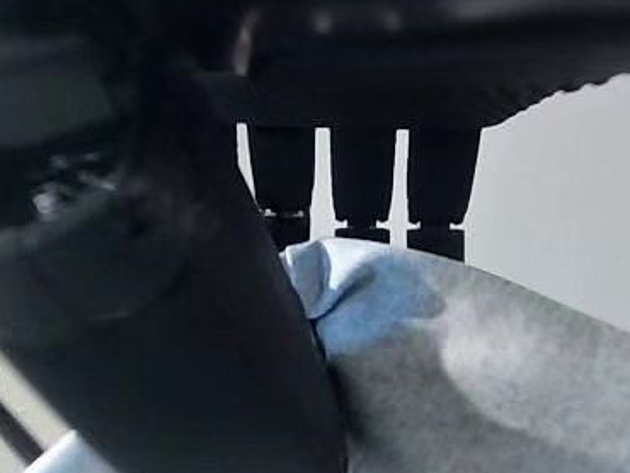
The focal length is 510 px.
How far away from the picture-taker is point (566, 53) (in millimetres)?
68

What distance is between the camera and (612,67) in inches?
2.83

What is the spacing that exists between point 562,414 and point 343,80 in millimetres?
63

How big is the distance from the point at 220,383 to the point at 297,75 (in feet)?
0.137

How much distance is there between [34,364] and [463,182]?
104 mm

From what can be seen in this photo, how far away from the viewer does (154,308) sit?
0.062 m

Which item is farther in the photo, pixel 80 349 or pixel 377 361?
pixel 377 361

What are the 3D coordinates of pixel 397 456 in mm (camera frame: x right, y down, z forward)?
(14, 38, 85)

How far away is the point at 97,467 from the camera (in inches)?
3.26

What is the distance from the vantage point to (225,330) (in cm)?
6.5

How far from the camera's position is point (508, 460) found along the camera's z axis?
80 mm

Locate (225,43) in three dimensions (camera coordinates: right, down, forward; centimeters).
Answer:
(-1.0, -2.2, 6.3)

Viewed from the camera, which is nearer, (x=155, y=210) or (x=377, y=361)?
(x=155, y=210)

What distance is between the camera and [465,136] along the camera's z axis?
0.123 metres

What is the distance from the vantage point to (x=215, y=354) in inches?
2.57

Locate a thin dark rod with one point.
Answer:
[0,417]
